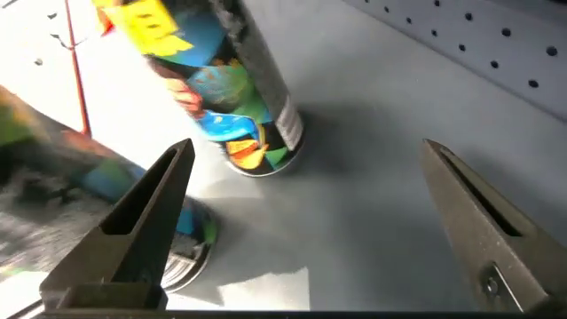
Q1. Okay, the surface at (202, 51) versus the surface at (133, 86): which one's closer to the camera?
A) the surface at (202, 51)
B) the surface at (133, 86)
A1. A

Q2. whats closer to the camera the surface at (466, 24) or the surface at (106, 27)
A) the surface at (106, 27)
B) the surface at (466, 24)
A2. B

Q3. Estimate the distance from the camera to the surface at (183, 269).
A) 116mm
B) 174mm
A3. B

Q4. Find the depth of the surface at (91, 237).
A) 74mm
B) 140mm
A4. A

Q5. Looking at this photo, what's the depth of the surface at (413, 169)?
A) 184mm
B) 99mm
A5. A

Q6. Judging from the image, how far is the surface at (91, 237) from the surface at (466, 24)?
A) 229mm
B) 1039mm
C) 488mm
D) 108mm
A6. A

